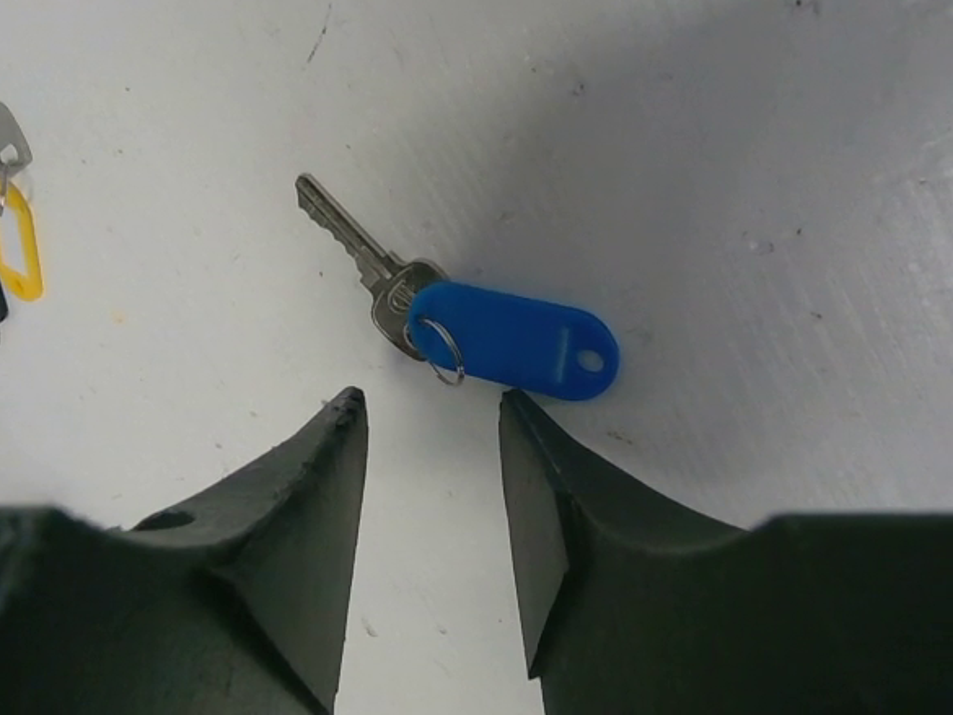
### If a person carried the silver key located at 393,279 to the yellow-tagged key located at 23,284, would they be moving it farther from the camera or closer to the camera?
Farther

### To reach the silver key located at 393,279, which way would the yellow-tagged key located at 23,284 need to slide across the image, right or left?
Right

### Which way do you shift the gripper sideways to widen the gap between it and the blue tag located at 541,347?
Left

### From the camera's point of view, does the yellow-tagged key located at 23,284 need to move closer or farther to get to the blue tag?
Closer

